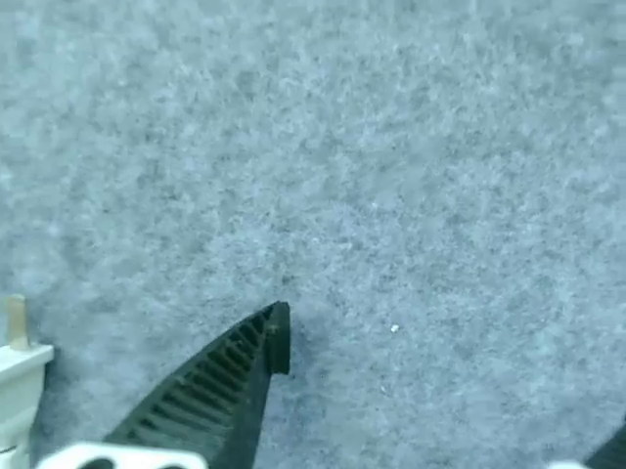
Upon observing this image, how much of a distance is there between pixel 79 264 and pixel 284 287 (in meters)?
0.057

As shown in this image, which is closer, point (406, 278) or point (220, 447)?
point (220, 447)

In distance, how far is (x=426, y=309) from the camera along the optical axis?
0.126 metres

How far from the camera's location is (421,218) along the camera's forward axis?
0.125 m

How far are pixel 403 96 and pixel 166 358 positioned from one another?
0.325ft

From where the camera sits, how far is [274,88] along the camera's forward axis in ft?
0.399

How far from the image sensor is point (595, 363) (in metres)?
0.128

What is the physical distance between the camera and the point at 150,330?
0.407 ft

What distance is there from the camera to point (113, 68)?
12.0 cm

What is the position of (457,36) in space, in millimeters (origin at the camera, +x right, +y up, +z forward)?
(37, 55, 122)

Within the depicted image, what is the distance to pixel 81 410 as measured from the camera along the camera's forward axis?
0.125 m

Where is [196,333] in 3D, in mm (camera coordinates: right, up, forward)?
(-36, -28, 125)

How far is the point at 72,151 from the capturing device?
0.121 metres

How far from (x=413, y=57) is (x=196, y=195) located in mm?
71

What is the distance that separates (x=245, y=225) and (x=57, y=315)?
5.8 cm

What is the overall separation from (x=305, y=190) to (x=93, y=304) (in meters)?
0.067

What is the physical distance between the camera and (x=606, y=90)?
0.408 ft

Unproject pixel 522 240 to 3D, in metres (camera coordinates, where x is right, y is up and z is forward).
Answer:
(0.056, -0.002, 0.126)

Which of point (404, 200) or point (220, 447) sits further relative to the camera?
point (404, 200)

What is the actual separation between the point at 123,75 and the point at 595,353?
15.4 centimetres

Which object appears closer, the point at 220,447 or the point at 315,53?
the point at 220,447
